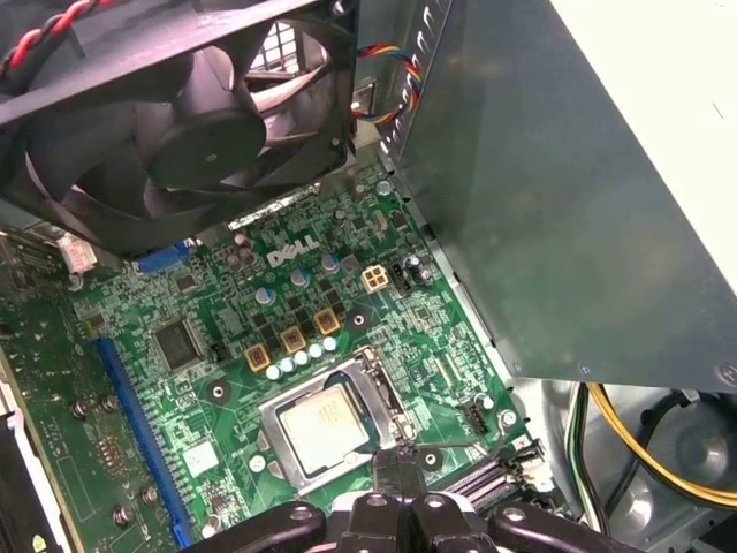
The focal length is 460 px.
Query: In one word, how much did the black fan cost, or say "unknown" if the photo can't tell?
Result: Unknown
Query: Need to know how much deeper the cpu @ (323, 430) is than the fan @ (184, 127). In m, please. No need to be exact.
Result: Looks like 0.09m.
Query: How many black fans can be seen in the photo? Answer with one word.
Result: One
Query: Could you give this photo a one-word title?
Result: Electronics
